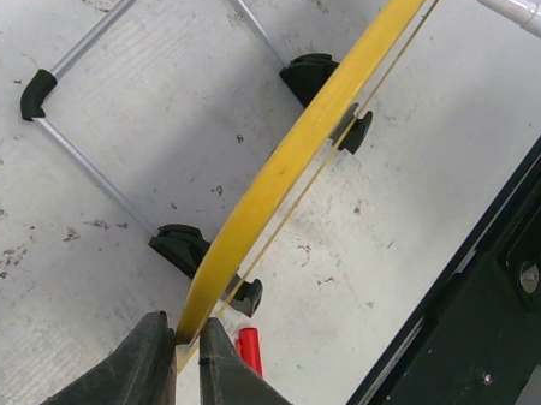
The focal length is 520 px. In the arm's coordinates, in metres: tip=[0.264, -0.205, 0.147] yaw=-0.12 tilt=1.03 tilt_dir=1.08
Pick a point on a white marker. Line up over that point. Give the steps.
White marker: at (536, 19)
Where the gripper would land: (59, 308)
Error right in the picture ≈ 0.142 m
Error up in the picture ≈ 0.118 m
Picture right, in the arm's axes = (cos(yaw), sin(yaw)) = (cos(-0.12), sin(-0.12)) = (0.993, -0.120)
Picture up, in the arm's axes = (-sin(yaw), cos(yaw)) = (0.120, 0.993)
Move = error right · picture right + error up · picture up = 0.142 · (0.993, -0.120) + 0.118 · (0.120, 0.993) = (0.155, 0.100) m
New position = tip + move = (0.264, -0.205) + (0.155, 0.100) = (0.419, -0.105) m
Distance to move = √(0.155² + 0.100²) = 0.184 m
Lined up before the move (within 0.02 m)? 0.184 ≥ 0.02, so no
